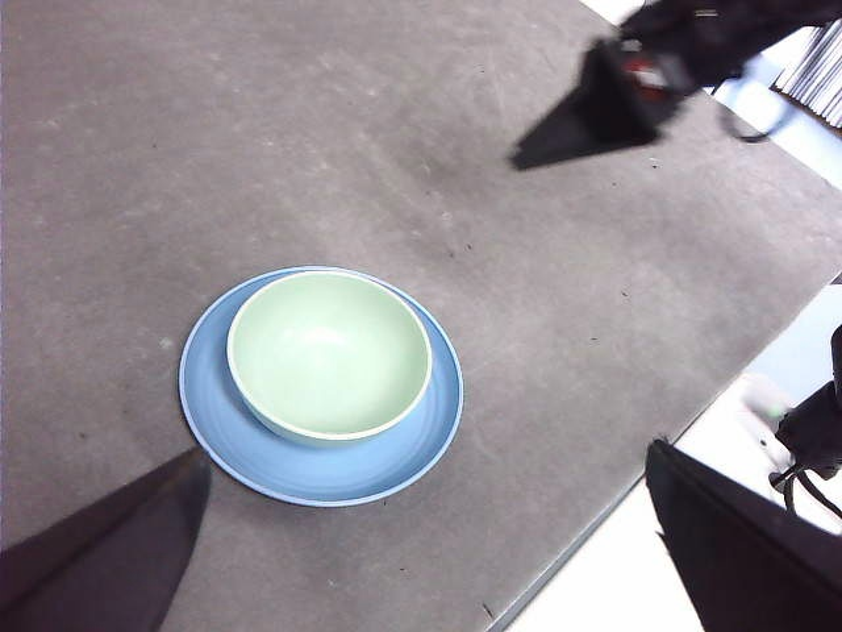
- jaw tips to the plate at (311,469) forward along the approach axis (centimetres): 23
- in-plane offset from the gripper's centerline to the plate at (311,469) (centimetres; count right and down as positive): [-8, +16]
- tool tip to the bowl at (329,353) (centimetres): 34
